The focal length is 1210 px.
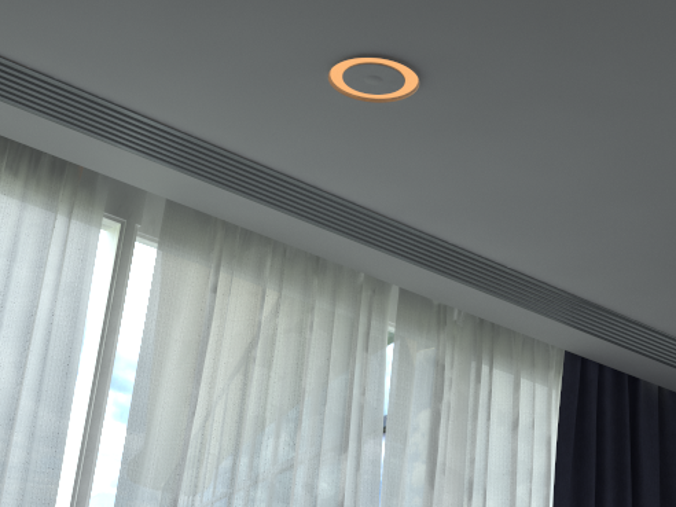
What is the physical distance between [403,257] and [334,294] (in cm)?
33

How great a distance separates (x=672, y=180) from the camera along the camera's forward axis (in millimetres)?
3704

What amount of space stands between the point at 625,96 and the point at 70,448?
212 cm

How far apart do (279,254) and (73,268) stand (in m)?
0.85

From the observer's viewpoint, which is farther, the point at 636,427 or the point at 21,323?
the point at 636,427

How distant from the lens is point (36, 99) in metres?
3.59

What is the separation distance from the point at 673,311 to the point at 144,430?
2.11 meters

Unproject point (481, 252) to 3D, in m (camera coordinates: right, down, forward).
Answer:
(0.51, -0.01, 4.41)

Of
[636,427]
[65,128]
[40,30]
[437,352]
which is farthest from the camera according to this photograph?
[636,427]

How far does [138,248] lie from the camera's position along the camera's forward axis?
444 centimetres

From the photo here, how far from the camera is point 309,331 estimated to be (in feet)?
14.9

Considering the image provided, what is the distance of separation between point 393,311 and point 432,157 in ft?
5.00

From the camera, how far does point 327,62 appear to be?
3.23 metres

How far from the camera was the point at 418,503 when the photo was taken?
4711 millimetres

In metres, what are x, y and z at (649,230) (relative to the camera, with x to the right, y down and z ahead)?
(1.03, -0.08, 4.07)

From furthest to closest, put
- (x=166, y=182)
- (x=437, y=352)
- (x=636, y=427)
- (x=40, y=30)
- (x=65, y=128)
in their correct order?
(x=636, y=427), (x=437, y=352), (x=166, y=182), (x=65, y=128), (x=40, y=30)

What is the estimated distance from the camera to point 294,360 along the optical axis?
448cm

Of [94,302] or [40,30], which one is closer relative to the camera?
[40,30]

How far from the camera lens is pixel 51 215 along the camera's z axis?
4.00 meters

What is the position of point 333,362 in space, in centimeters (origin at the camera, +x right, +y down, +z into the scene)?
(-2, 41, 466)

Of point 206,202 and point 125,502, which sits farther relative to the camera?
point 206,202

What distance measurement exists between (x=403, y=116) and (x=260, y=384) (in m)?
1.35

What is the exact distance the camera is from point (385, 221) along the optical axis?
4.24m
